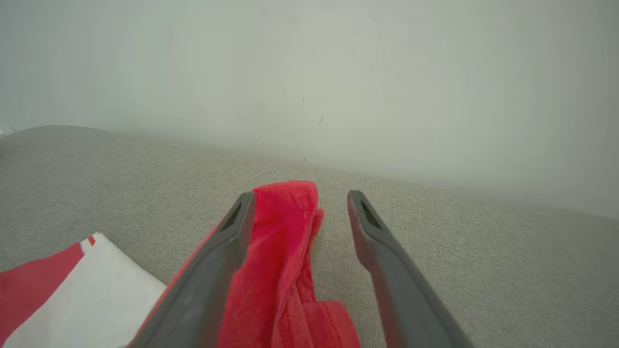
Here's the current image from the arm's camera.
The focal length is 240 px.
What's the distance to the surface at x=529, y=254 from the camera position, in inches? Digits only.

8

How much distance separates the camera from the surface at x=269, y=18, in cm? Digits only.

34

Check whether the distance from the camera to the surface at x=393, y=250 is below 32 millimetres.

no

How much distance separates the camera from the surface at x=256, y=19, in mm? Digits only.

346

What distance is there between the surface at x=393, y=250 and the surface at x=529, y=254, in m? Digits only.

0.20

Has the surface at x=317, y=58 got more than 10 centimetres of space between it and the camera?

yes

